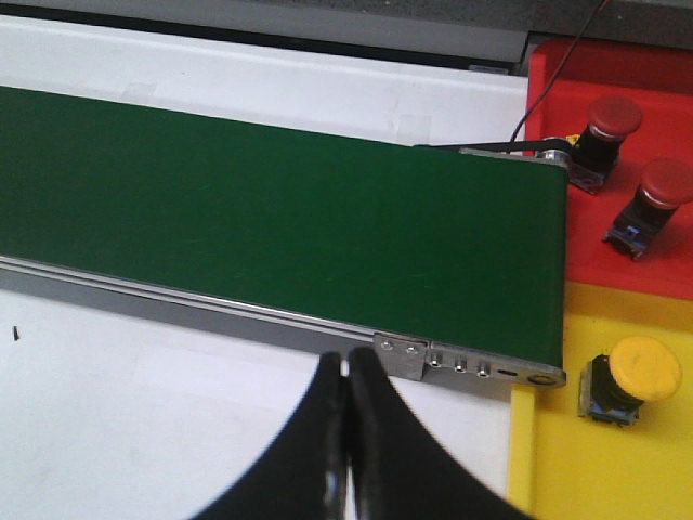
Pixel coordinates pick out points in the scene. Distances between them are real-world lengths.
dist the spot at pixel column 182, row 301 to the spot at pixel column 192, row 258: 1 inch
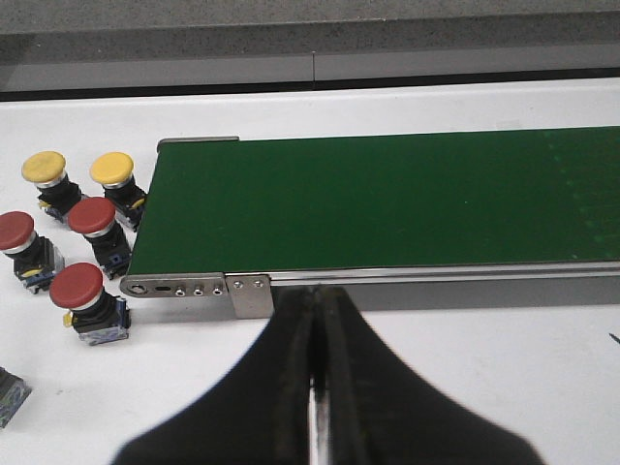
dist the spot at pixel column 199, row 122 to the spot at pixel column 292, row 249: 11 inches
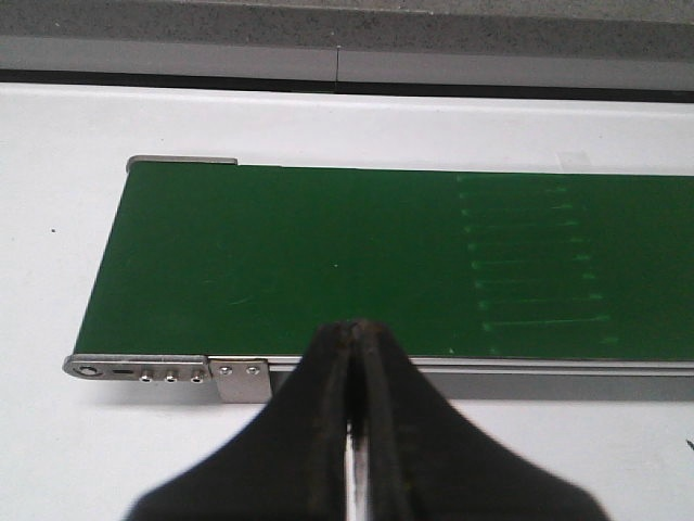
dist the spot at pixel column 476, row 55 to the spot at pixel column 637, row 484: 15 inches
